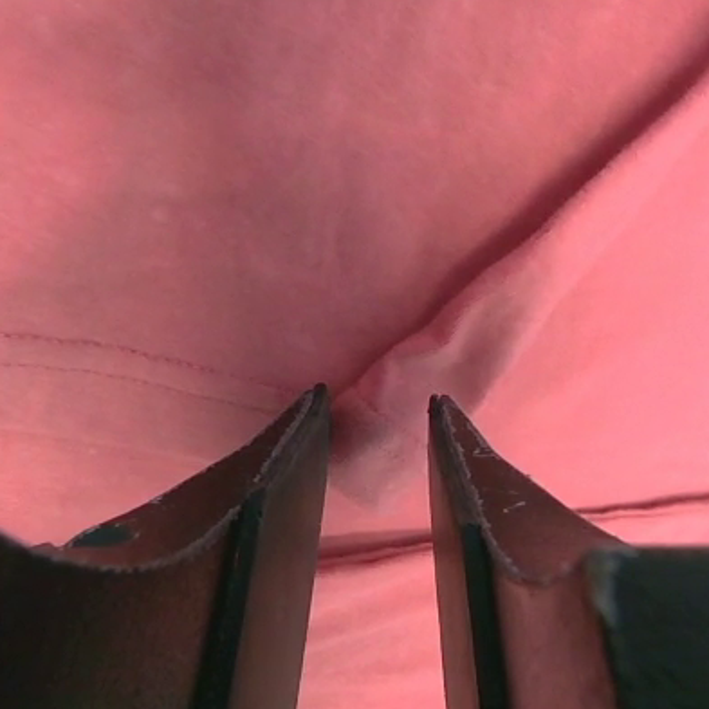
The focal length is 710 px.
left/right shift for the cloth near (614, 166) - right: 2.1 inches
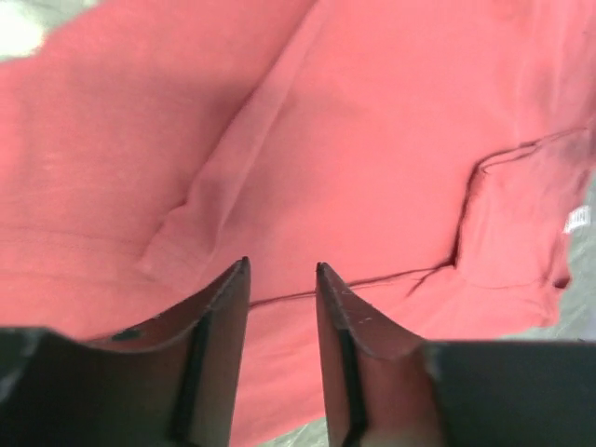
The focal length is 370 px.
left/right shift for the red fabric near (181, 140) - left: 2.1 inches
